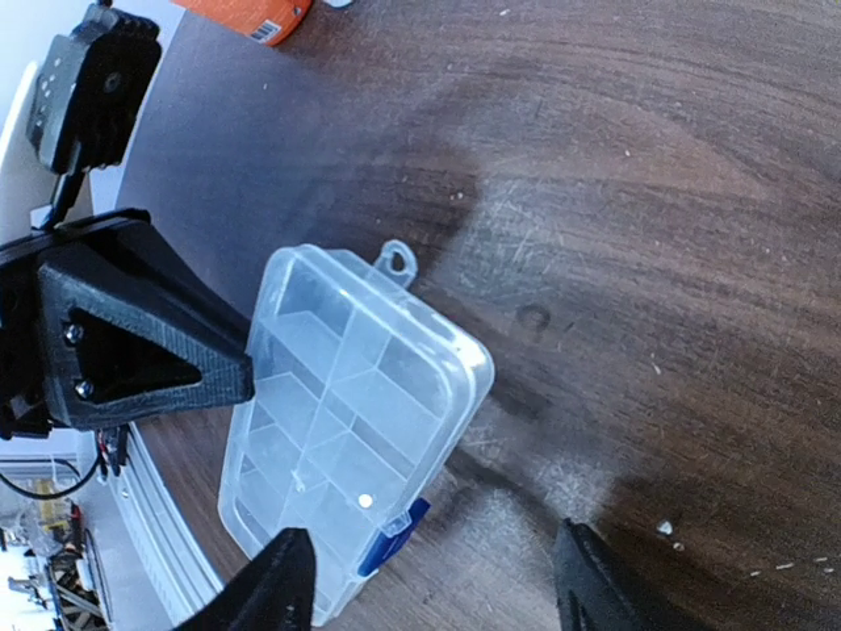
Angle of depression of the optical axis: 51 deg
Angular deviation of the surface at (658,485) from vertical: 90 deg
